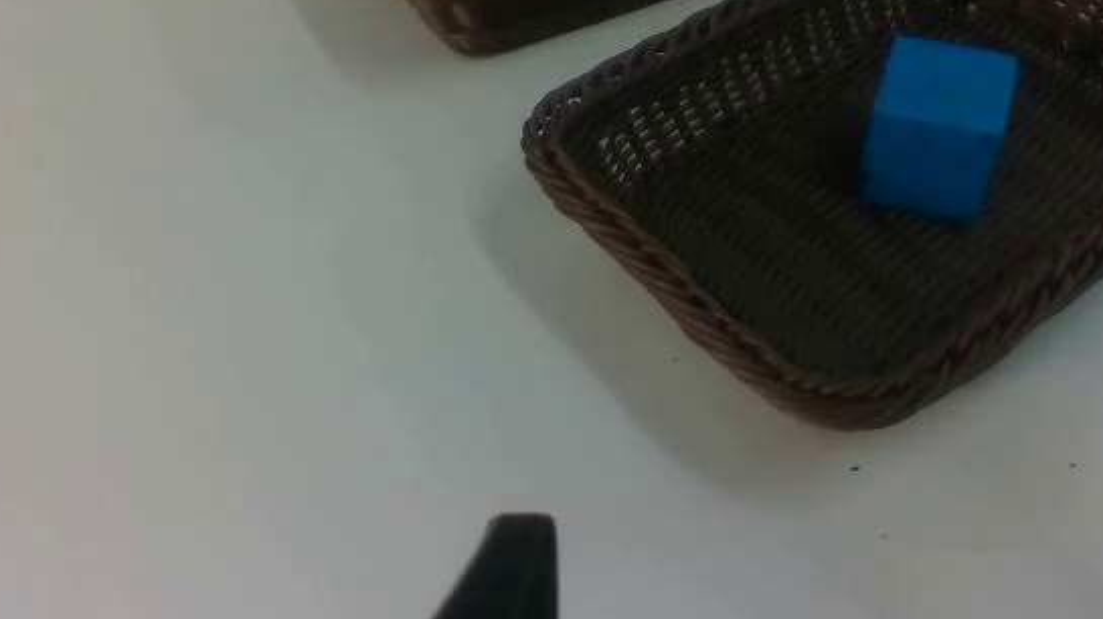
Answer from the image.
The width across the small blue cube at (x=940, y=118) works out to 49 mm.
At its longest, the small blue cube at (x=940, y=118) measures roughly 69 mm.
The small blue cube at (x=940, y=118) sits 479 mm from the camera.
